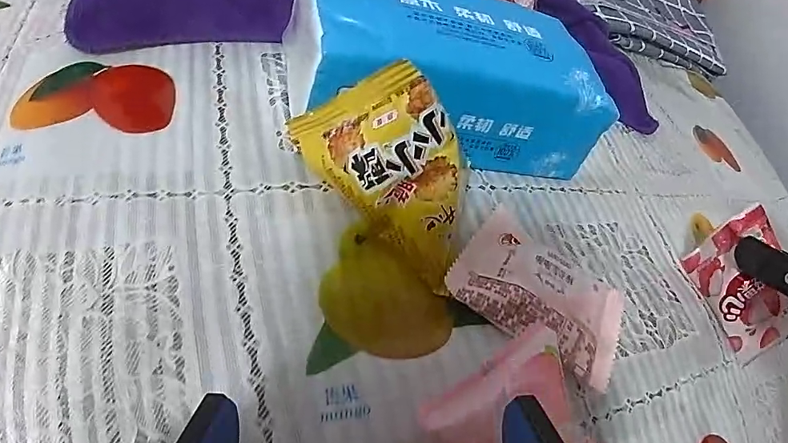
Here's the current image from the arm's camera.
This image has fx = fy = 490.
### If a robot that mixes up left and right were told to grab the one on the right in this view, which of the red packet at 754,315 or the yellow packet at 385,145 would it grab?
the yellow packet

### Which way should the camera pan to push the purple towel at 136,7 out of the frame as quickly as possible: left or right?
right

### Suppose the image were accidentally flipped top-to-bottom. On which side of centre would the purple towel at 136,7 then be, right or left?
left

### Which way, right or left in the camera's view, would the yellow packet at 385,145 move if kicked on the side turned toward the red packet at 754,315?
left

